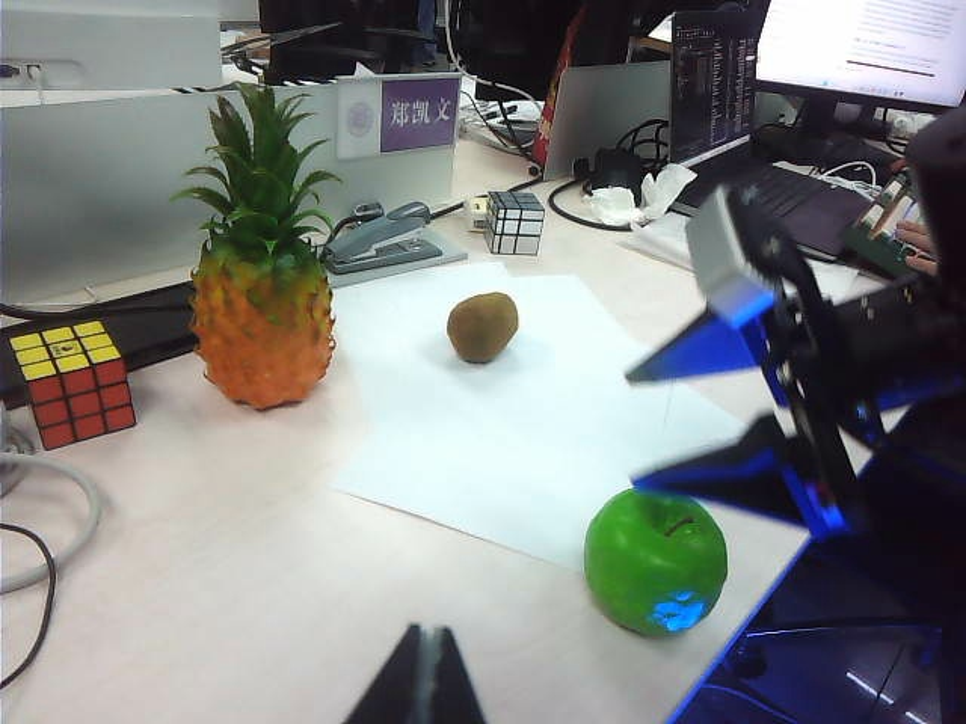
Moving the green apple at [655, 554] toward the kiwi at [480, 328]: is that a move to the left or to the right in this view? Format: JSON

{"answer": "left"}

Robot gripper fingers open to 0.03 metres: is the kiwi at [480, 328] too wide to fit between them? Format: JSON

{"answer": true}

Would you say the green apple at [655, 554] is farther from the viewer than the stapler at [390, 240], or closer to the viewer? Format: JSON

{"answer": "closer"}

